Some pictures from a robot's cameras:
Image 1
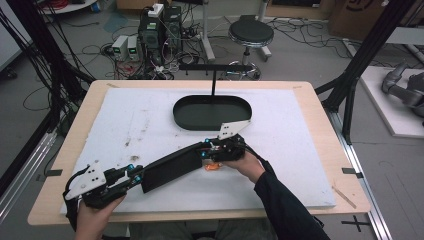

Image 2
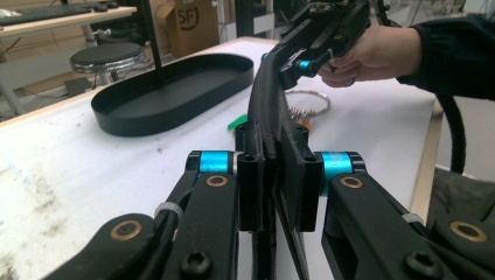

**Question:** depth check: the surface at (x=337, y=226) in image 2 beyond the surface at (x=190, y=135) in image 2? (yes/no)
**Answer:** no

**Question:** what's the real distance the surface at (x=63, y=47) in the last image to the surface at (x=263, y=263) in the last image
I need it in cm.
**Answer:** around 206.3 cm

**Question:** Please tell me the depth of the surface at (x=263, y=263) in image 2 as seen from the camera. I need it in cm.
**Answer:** around 9.6 cm

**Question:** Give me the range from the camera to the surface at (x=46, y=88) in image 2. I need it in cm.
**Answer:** around 210.8 cm

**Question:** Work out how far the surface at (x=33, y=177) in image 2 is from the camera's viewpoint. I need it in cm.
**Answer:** around 27.5 cm

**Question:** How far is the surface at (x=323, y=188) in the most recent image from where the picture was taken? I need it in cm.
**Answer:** around 8.4 cm

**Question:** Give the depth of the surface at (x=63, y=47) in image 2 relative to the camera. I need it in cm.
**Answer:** around 163.8 cm

